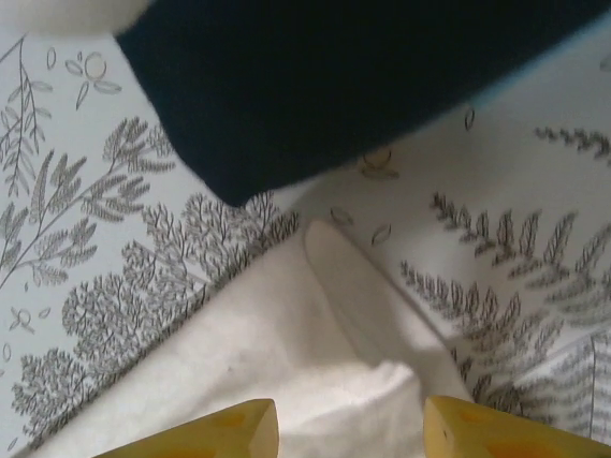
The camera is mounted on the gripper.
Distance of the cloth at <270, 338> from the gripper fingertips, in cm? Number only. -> 5
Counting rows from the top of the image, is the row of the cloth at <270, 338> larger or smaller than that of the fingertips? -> smaller
